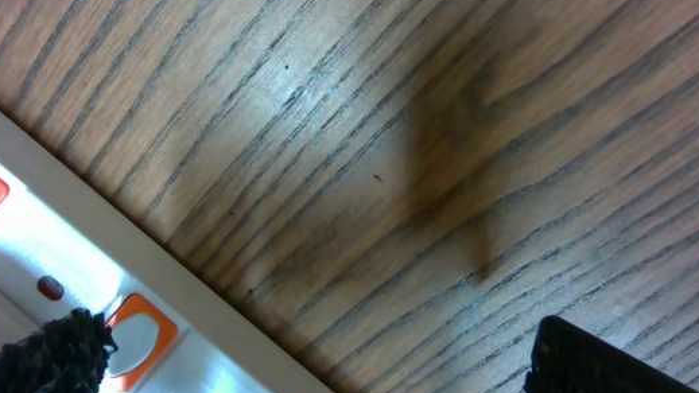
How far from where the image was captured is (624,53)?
0.101 meters

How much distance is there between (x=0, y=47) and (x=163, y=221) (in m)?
0.064

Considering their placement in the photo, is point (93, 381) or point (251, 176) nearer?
point (93, 381)

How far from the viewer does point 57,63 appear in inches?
4.36

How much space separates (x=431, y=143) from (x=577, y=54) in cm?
3.8

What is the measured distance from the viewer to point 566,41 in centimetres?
10.1

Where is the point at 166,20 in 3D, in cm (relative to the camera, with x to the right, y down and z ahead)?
(-4.6, -4.5, 10.6)

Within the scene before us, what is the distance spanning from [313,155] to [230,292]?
0.156 ft

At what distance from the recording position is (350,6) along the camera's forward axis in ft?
0.335

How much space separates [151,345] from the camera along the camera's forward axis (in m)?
0.107

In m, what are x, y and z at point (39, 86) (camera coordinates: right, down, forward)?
(-0.085, -0.030, 0.113)

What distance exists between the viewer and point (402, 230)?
117 mm

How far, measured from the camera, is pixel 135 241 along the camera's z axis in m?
0.116

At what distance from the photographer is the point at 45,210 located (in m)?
0.102

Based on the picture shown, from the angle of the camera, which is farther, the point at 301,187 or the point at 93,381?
the point at 301,187

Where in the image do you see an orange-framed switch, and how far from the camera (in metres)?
[138, 335], 0.106 metres

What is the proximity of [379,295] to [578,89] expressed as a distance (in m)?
0.072
